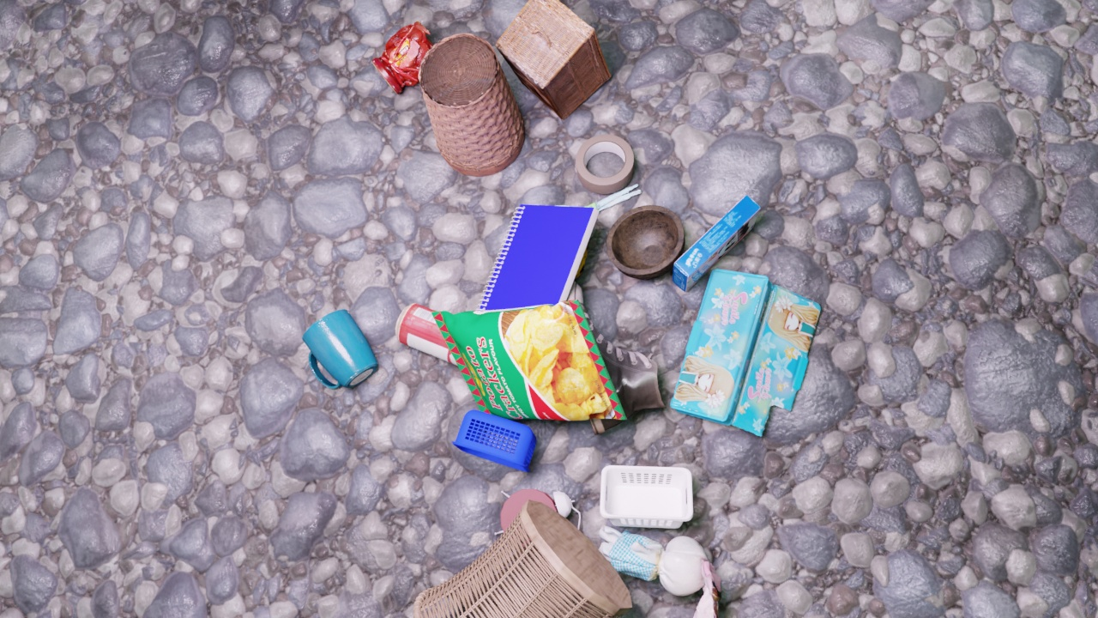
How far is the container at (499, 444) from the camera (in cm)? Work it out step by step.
Edges: (459, 428), (533, 452)
True size ≈ 11.6 cm
Apparent size = √((533 − 459)² + (452 − 428)²) = 78 px
Focal length ≈ 790 px
Distance from the camera = focal length × true size / apparent size = 790 × 11.6 / 78 = 117.5 cm
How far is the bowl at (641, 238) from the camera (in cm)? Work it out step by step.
Edges: (606, 242), (684, 242)
True size ≈ 12.0 cm
Apparent size = 684 − 606 = 78 px
Distance from the camera = focal length × true size / apparent size = 790 × 12.0 / 78 = 121.5 cm
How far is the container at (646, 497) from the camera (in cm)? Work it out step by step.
Edges: (599, 495), (693, 498)
True size ≈ 13.5 cm
Apparent size = √((693 − 599)² + (498 − 495)²) = 94 px
Distance from the camera = focal length × true size / apparent size = 790 × 13.5 / 94 = 113.5 cm
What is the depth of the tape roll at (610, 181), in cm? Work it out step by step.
Edges: (604, 134), (604, 195)
True size ≈ 9.8 cm
Apparent size = 195 − 134 = 61 px
Distance from the camera = focal length × true size / apparent size = 790 × 9.8 / 61 = 126.9 cm
